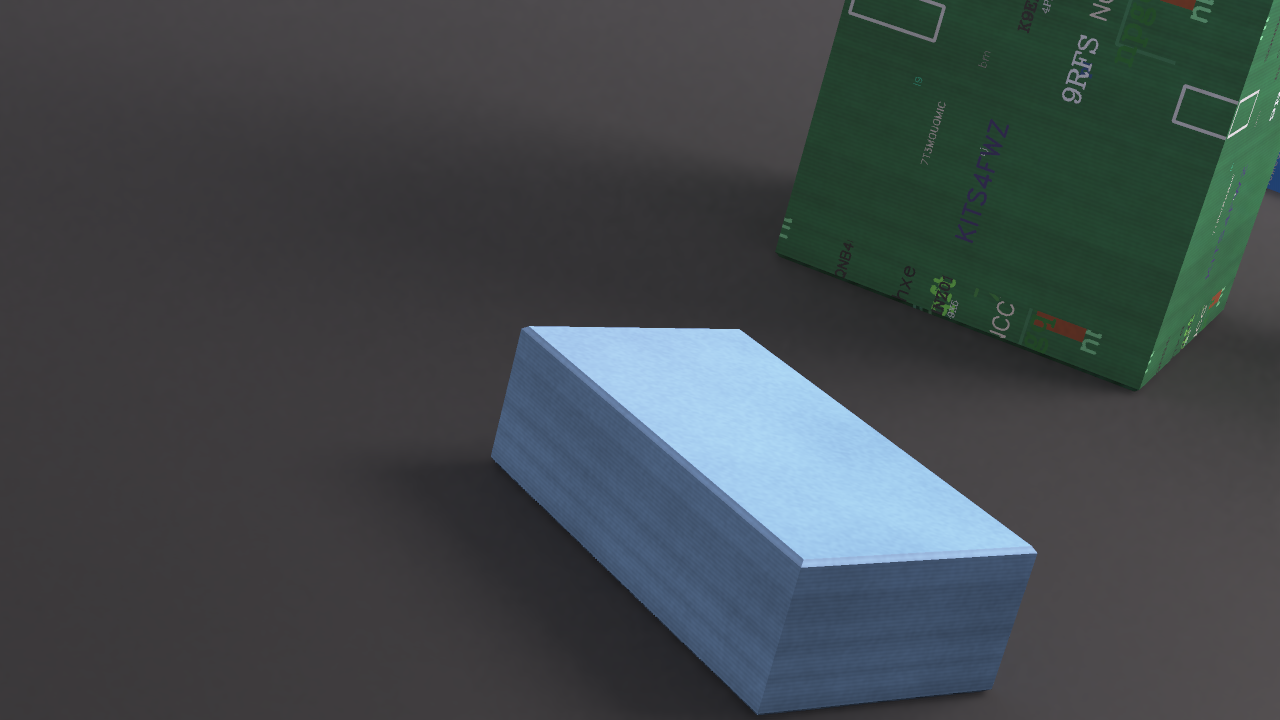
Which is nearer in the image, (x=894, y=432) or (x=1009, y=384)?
(x=894, y=432)

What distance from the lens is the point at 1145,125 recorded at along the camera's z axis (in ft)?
1.20

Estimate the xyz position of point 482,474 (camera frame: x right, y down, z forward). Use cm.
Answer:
(-2.0, 1.4, 28.2)

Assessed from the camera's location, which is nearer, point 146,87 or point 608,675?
point 608,675

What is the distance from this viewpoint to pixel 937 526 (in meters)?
0.25

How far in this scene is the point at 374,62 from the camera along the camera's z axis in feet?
1.50

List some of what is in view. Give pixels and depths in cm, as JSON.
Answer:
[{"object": "block", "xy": [760, 517], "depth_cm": 24.2}]

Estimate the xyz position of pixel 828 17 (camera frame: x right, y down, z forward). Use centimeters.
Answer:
(5.2, -9.4, 62.0)

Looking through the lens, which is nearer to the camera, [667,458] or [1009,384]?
[667,458]

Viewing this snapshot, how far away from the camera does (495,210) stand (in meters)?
0.38

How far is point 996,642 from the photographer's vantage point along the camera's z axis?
25.6cm

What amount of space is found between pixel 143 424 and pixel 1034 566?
11.6 centimetres

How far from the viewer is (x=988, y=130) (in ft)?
1.24

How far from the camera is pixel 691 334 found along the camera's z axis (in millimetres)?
292

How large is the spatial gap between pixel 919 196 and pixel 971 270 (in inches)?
0.60

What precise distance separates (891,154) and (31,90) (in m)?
0.15

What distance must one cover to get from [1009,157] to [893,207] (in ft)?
0.07

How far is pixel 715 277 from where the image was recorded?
1.245 feet
